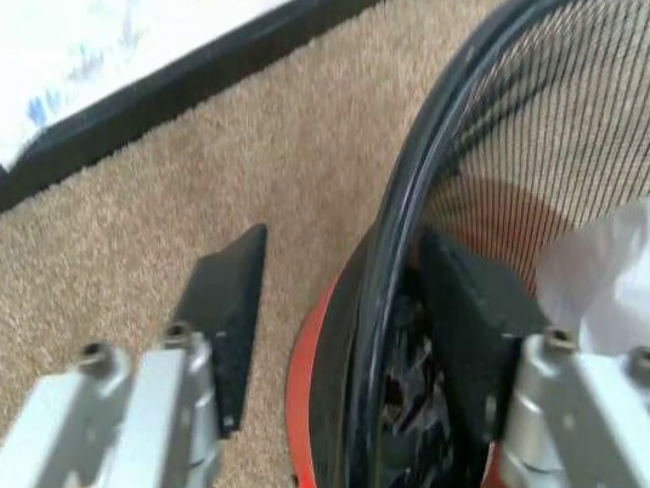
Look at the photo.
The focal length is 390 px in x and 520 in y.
In this picture, how far from the camera is the spot at (350,28), in m? Answer in JSON. Answer: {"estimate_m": 0.404}
How far are the spot at (158,193) and the spot at (243,449) from each other, in m? Answer in JSON. Answer: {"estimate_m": 0.180}
Along the viewing direction, how far away is the spot at (253,154), in m? Answer in JSON. Answer: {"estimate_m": 0.365}
what is distance between the spot at (362,151) and the spot at (174,211)
In m, please. Answer in JSON. Answer: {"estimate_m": 0.182}
Tell me how far it is between the spot at (271,148) and the spot at (350,28). In m, please. Answer in JSON. Answer: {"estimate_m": 0.128}
The spot at (158,193) — depth, in m? Answer in JSON. Answer: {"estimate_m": 0.339}
